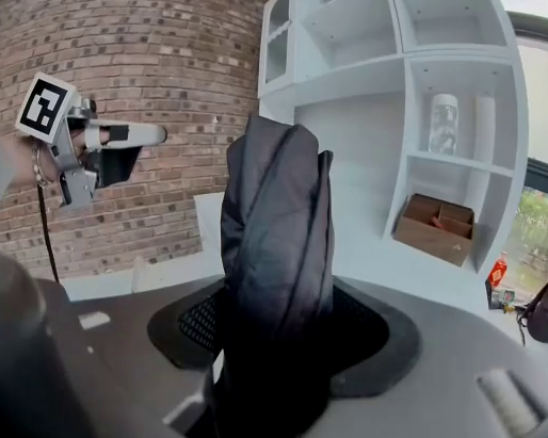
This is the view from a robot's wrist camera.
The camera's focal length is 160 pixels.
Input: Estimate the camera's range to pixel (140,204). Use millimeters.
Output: 678
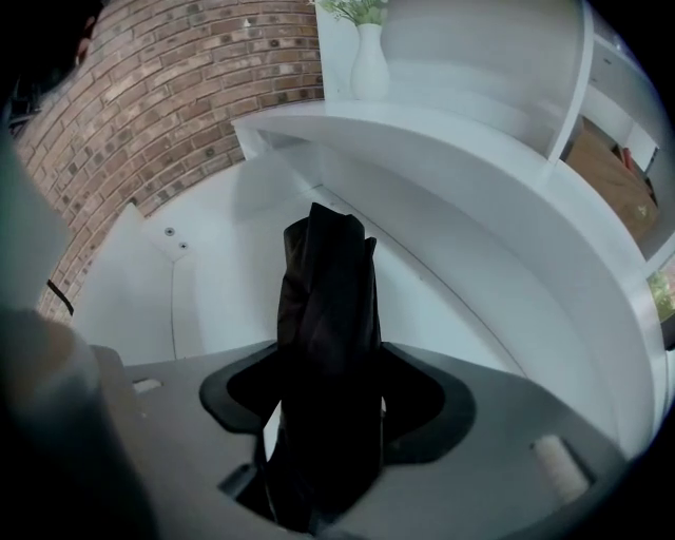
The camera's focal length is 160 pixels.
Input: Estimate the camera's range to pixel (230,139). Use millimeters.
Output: 453
